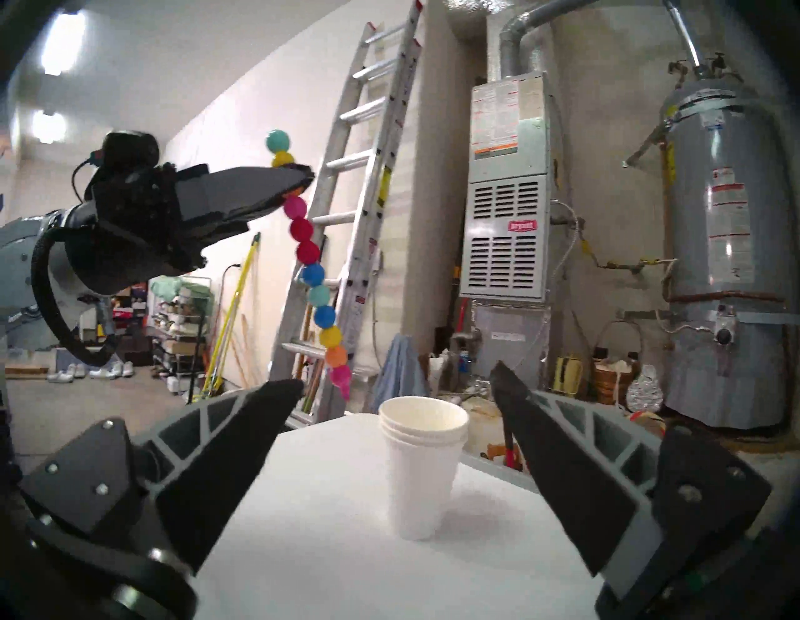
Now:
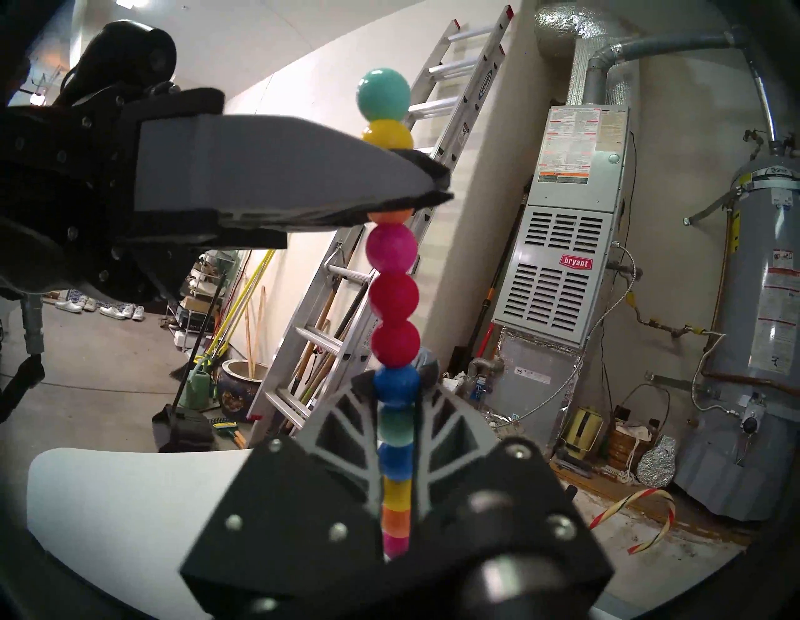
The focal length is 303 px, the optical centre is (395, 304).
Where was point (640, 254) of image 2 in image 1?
[584, 204]
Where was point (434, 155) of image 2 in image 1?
[374, 156]
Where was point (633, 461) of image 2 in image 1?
[619, 394]
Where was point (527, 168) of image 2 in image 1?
[463, 149]
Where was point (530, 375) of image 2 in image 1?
[506, 337]
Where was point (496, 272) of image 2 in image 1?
[458, 251]
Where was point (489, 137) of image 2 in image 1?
[422, 128]
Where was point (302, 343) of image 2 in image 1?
[291, 359]
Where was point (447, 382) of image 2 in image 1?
[433, 361]
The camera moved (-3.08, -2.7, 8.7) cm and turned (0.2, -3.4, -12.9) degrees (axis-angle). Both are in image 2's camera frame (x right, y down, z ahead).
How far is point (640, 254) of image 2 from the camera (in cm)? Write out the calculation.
In image 1: (584, 204)
Lens distortion: too large to triangulate
Depth ~ 153.2 cm
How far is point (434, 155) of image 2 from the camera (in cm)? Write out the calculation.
In image 1: (374, 156)
Lens distortion: small
Without the rotation = (374, 156) rotated by (-0.2, 3.4, 12.9) degrees = (425, 158)
Shift in x = 425 - 434 = -9 px, too small to triangulate
Depth ~ 117.5 cm
